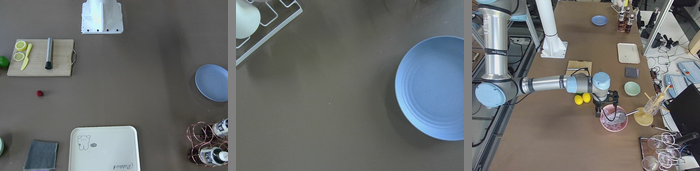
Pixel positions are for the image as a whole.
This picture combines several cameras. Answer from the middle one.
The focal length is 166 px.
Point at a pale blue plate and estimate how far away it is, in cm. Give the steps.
Location: (435, 89)
Edge pixels: (429, 38), (429, 135)
Apparent size = 135 − 38 = 97 px
Physical size ≈ 21.1 cm
Depth = focal length × physical size / apparent size = 166 × 21.1 / 97 = 36.1 cm
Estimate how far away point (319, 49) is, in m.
0.403
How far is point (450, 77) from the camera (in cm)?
37.9
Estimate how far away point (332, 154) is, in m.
0.372
